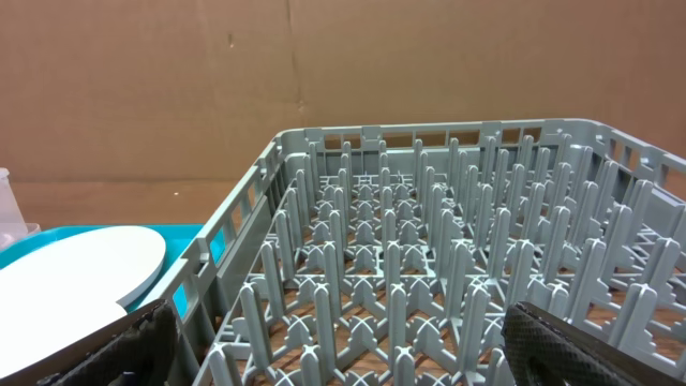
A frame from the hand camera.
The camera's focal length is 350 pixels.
What's the approach distance from the fingertips to the grey dish rack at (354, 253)?
A: 28 cm
B: 13 cm
A
is the grey dish rack left of the jaws
A: No
B: Yes
A
